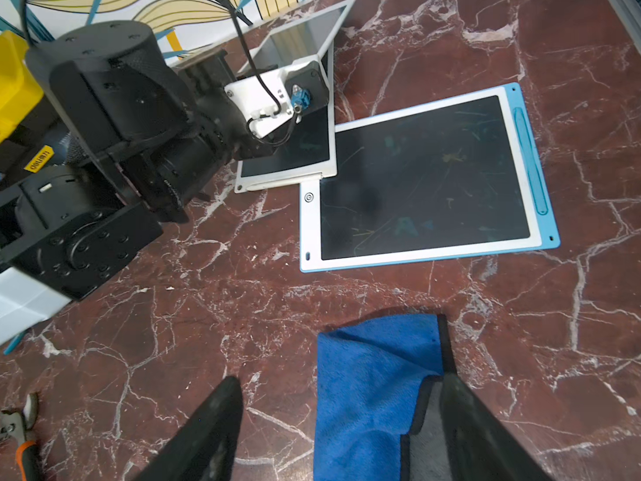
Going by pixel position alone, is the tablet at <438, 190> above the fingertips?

Yes.

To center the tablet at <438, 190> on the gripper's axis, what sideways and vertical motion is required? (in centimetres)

To center the tablet at <438, 190> on the tool axis, the gripper moves 12cm right and 4cm down.

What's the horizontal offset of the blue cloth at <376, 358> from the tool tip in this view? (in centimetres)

To be in line with the blue cloth at <376, 358>, the fingertips should slide 4cm right.

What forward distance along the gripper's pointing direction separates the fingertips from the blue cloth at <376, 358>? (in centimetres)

The gripper's remaining advance to be level with the blue cloth at <376, 358> is 15cm.

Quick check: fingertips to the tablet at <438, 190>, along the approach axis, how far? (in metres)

Depth-wise, along the approach, the tablet at <438, 190> lies in front of the fingers by 0.27m.

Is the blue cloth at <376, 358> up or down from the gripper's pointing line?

In the gripper frame, the vertical direction toward the blue cloth at <376, 358> is down.

